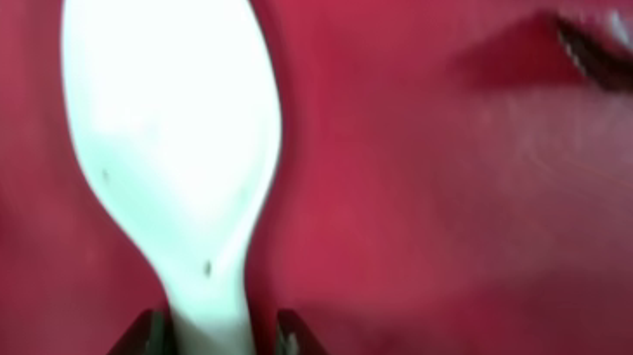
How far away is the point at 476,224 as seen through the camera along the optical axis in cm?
11.0

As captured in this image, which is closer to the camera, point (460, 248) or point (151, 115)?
point (151, 115)

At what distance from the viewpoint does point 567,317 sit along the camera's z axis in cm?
11.5

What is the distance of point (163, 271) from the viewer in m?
0.090

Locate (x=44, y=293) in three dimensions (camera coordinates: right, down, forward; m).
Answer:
(-0.048, 0.021, 0.095)

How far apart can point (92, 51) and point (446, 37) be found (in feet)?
0.203

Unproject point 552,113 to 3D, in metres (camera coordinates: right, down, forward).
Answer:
(0.042, -0.012, 0.110)

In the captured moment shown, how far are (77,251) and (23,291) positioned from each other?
0.012 metres

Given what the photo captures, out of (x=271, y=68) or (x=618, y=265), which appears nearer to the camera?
(x=271, y=68)

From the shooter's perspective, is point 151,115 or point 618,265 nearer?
point 151,115

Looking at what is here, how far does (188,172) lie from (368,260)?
0.038m

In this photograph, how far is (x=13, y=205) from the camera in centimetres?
9.2

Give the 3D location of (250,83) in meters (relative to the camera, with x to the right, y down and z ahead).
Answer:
(-0.011, -0.015, 0.089)

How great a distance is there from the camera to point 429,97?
0.344 ft

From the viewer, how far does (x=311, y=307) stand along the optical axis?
10.6cm

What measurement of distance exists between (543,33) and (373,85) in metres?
0.032

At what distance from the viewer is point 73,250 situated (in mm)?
95

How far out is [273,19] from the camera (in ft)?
0.319

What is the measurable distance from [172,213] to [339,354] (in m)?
0.042

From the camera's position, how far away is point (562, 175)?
0.367ft

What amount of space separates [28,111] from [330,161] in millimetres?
54
